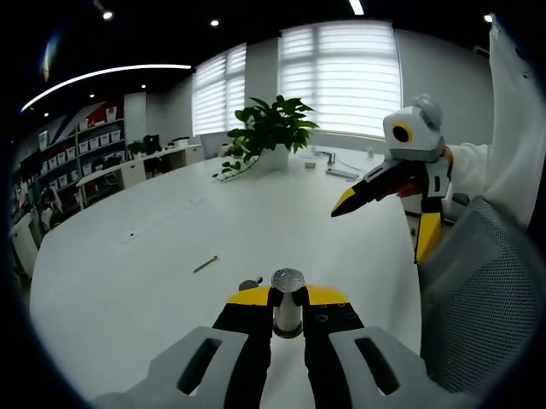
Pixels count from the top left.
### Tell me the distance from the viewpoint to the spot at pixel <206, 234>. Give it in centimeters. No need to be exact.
approximately 35 cm

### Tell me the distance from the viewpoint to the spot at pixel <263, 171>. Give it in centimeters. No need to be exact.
approximately 82 cm

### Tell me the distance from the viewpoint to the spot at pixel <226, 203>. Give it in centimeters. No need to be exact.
approximately 50 cm

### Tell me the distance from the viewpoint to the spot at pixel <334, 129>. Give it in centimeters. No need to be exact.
approximately 218 cm

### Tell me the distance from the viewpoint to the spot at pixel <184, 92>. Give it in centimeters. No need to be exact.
approximately 327 cm

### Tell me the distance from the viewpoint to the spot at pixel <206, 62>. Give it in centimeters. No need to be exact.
approximately 273 cm

